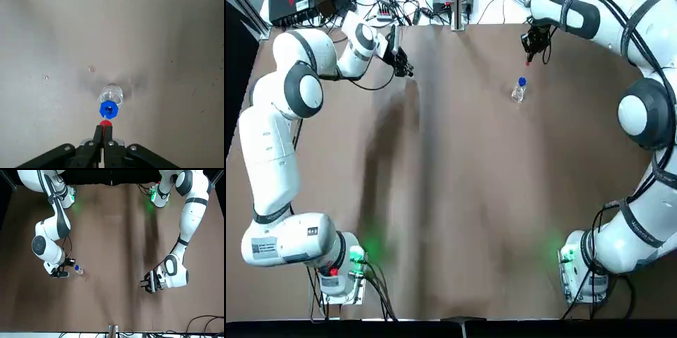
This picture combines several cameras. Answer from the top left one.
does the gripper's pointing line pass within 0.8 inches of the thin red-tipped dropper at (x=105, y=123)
yes
